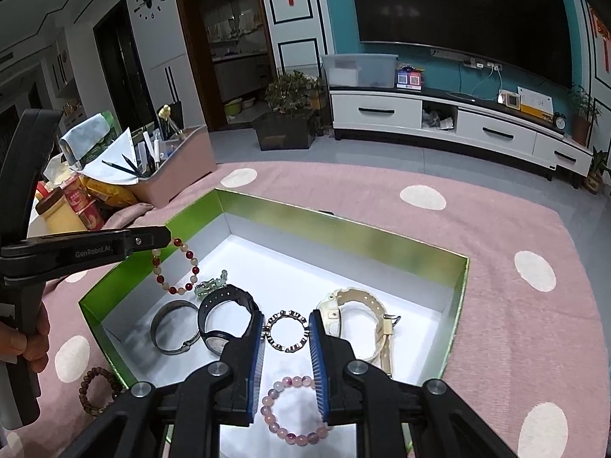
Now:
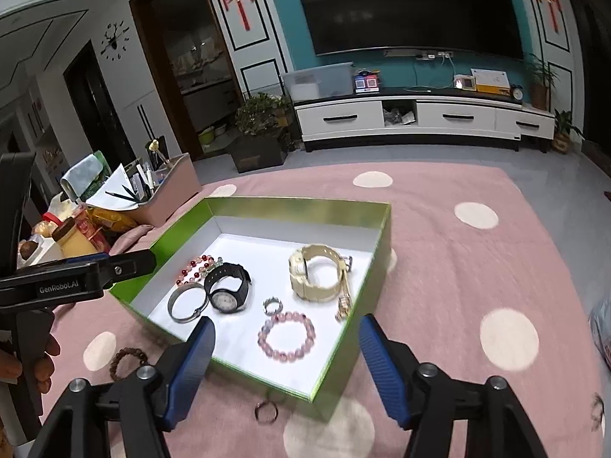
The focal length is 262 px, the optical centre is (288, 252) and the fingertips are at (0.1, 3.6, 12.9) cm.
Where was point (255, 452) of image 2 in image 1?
out of view
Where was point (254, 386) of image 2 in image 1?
out of view
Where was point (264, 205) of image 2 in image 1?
[289, 213]
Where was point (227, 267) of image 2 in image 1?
[232, 291]
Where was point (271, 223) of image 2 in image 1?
[294, 237]
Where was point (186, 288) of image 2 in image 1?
[177, 306]
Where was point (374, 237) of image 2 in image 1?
[439, 296]
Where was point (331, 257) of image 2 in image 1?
[372, 307]
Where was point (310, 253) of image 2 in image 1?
[345, 298]
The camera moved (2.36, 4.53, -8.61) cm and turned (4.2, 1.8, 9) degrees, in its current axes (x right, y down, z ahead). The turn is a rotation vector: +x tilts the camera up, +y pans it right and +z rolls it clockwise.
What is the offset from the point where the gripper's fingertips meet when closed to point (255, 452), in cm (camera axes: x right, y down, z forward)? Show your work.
In image 1: out of view, so can't triangulate
Depth by eye ≈ 16.6 cm
Right of the camera ≈ -2.7 cm
Down from the camera ≈ 16.4 cm
From the fingertips = (right, down, depth) − fingertips = (-2.7, 16.4, 16.6) − (0.1, 3.6, 12.9) = (-2.8, 12.8, 3.7) cm
Between the fingers? no
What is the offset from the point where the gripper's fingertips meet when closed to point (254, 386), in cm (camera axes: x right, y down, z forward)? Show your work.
In image 1: out of view, so can't triangulate
Depth by eye ≈ 17.5 cm
Right of the camera ≈ -2.5 cm
Down from the camera ≈ 10.0 cm
From the fingertips = (right, down, depth) − fingertips = (-2.5, 10.0, 17.5) − (0.1, 3.6, 12.9) = (-2.6, 6.4, 4.6) cm
Between the fingers? no
